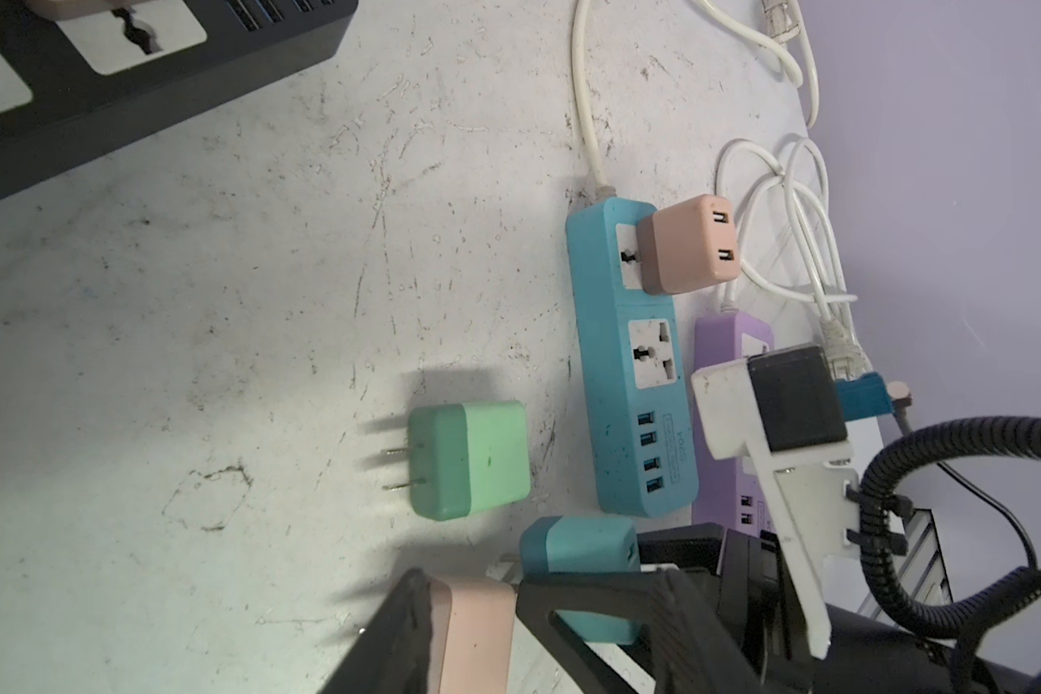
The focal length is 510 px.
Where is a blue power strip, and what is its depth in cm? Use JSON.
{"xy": [646, 471], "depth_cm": 26.4}
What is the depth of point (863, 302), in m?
0.585
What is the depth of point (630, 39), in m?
0.364
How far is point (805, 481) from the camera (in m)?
0.176
